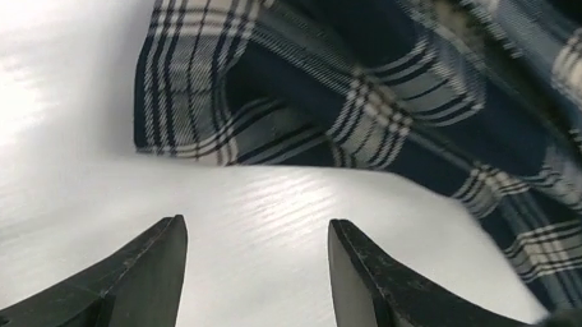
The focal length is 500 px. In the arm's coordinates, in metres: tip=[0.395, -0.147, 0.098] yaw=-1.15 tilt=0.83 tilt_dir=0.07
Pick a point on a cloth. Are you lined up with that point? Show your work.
Cloth: at (455, 26)
Where the gripper would land if it went straight down: (198, 187)
Error right in the picture ≈ 0.096 m
Error up in the picture ≈ 0.068 m
Picture right, in the arm's axes = (cos(yaw), sin(yaw)) = (cos(-1.15), sin(-1.15)) = (0.408, -0.913)
Picture up, in the arm's axes = (-sin(yaw), cos(yaw)) = (0.913, 0.408)
Move = error right * picture right + error up * picture up = 0.096 * (0.408, -0.913) + 0.068 * (0.913, 0.408) = (0.101, -0.060) m
Goal = tip + move = (0.395, -0.147) + (0.101, -0.060) = (0.496, -0.207) m
Distance to move = sqrt(0.101^2 + (-0.060)^2) = 0.117 m
Lined up (within 0.02 m)? 0.117 >= 0.02, so no
